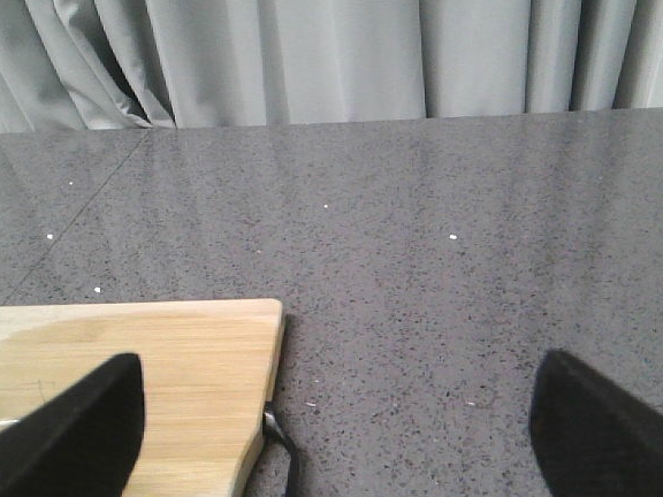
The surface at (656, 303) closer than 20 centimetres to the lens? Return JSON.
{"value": false}
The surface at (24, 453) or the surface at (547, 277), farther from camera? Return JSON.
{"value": "surface at (547, 277)"}
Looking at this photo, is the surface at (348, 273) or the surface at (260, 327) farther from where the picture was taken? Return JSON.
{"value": "surface at (348, 273)"}
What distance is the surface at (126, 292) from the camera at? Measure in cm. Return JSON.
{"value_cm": 41.5}
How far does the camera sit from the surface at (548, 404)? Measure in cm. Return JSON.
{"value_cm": 10.8}
